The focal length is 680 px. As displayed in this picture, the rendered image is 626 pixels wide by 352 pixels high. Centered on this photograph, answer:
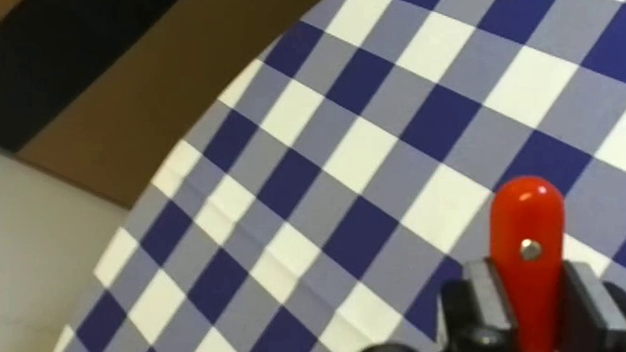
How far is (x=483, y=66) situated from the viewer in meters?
0.426

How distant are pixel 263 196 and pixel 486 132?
0.585ft

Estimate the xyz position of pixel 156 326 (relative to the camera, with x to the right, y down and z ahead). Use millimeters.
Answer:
(-117, 114, 520)

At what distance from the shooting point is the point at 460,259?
1.242ft

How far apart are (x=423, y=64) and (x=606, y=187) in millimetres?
163

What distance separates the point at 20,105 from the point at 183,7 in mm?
285

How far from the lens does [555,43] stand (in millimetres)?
398

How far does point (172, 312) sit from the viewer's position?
1.691 feet

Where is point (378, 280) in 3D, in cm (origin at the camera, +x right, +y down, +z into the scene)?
(4.0, 6.4, 40.9)

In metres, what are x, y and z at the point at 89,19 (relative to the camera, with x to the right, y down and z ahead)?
(-0.308, -0.217, 1.021)

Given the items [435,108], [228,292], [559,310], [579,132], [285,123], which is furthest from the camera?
[285,123]

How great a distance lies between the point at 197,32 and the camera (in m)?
1.086

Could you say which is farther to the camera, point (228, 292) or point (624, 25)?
point (228, 292)

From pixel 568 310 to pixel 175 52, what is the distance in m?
1.015

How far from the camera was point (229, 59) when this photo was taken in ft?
3.735

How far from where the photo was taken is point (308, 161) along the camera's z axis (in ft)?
1.612

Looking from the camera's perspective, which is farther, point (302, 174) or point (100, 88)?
point (100, 88)

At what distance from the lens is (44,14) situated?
39.33 inches

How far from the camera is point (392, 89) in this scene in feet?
1.535

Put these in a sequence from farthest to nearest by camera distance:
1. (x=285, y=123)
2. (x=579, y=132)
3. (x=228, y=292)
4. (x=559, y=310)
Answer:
(x=285, y=123)
(x=228, y=292)
(x=579, y=132)
(x=559, y=310)

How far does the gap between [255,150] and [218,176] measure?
4.0 centimetres

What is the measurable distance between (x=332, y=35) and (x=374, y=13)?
3.9cm

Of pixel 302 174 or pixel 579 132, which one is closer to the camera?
pixel 579 132
